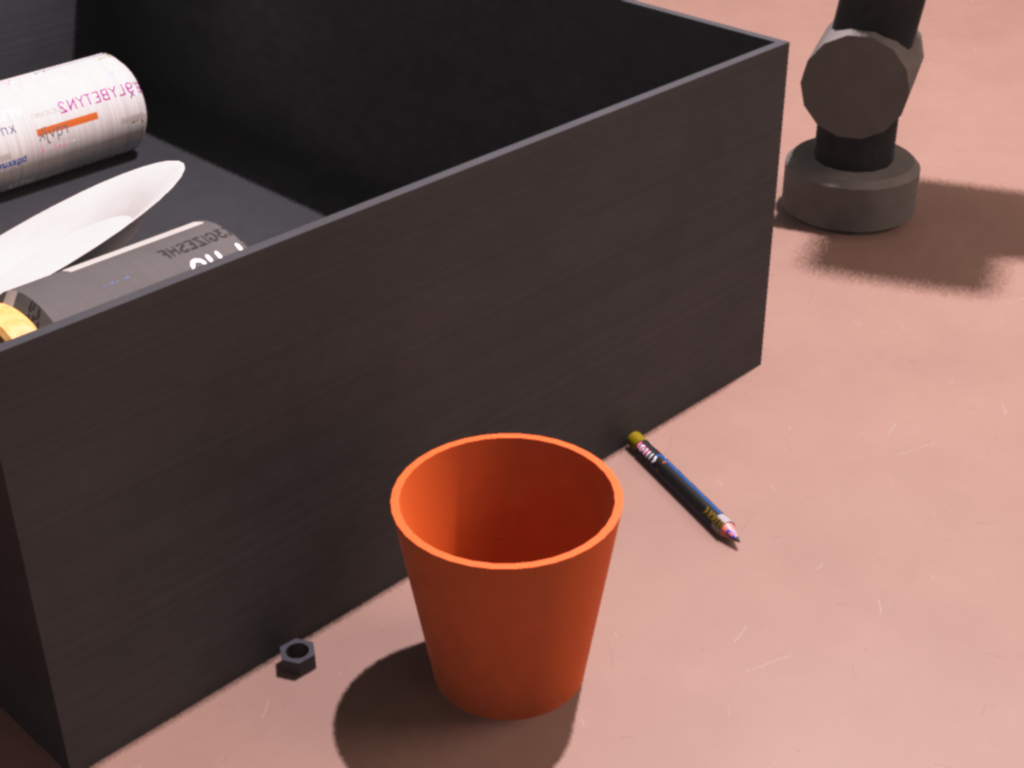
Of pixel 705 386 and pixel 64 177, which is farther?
pixel 64 177

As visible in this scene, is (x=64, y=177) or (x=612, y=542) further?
(x=64, y=177)

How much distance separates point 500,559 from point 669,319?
0.542 feet

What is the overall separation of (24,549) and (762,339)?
1.336 feet

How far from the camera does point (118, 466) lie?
1.606 ft

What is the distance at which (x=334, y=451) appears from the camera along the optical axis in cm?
56.1

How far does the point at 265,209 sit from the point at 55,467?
0.477 m

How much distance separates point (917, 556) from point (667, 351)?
0.149m

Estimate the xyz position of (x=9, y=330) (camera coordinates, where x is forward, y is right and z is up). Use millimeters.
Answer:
(631, -212, 23)

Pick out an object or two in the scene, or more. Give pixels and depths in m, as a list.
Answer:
- cup (504, 610): 0.509 m
- pen (683, 486): 0.661 m

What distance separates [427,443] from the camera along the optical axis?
598 mm

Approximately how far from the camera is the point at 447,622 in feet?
1.716

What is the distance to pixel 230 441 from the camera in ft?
1.710

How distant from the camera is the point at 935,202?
93.6cm

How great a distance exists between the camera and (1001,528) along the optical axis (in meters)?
0.645

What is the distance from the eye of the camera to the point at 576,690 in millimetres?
559

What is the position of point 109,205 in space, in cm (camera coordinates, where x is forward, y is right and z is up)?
(84.6, -22.8, 10.1)

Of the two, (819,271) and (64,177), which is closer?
(819,271)
